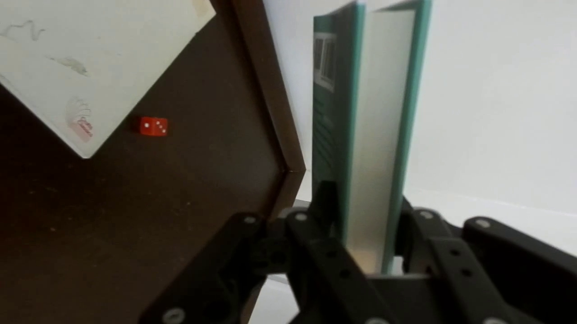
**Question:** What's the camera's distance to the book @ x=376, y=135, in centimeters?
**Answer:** ~12.3 cm

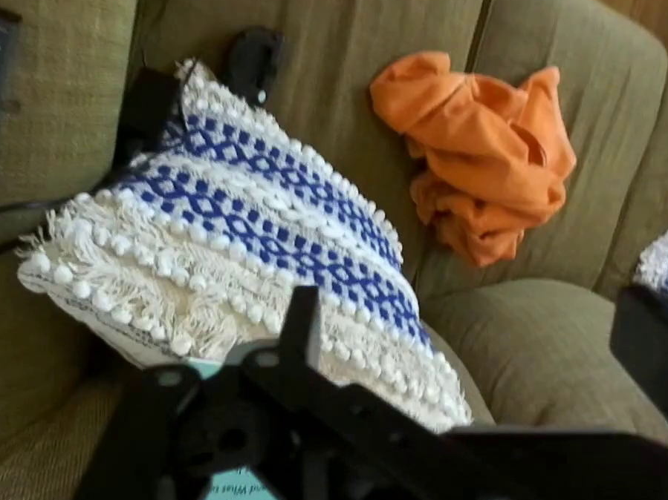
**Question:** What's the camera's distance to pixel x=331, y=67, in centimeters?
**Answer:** ~79.4 cm

